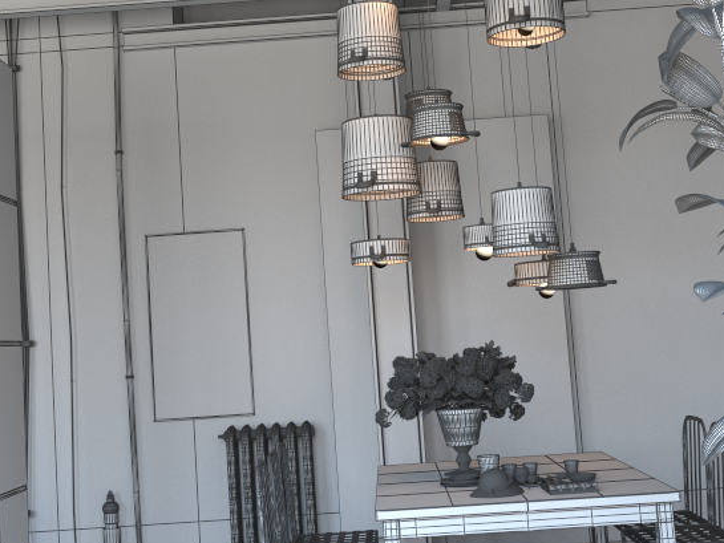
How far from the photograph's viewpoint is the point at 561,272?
5.62 meters

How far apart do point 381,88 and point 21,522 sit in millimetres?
3554

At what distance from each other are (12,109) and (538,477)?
147 inches

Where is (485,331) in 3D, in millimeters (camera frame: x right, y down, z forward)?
(858, 413, 8226)

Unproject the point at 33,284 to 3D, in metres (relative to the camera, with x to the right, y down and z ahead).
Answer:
(-2.37, 0.09, 8.48)

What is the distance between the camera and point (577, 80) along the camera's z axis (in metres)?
8.49

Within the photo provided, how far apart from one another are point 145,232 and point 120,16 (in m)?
1.62

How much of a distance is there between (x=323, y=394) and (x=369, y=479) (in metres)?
0.68

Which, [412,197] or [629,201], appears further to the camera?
[629,201]

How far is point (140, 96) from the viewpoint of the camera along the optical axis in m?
8.55

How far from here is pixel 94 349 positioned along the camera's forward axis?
27.7ft

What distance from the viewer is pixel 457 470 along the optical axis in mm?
5912

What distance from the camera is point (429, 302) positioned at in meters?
8.24

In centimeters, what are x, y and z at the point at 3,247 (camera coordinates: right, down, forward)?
(-202, -14, 662)

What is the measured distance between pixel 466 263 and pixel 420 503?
349 cm

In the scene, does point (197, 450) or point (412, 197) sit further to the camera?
point (197, 450)

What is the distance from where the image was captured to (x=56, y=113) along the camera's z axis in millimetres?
8559

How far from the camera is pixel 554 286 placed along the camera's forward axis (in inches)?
222

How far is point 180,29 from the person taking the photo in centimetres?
855

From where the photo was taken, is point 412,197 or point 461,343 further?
point 461,343

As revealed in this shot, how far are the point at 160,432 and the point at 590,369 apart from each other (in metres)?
3.07
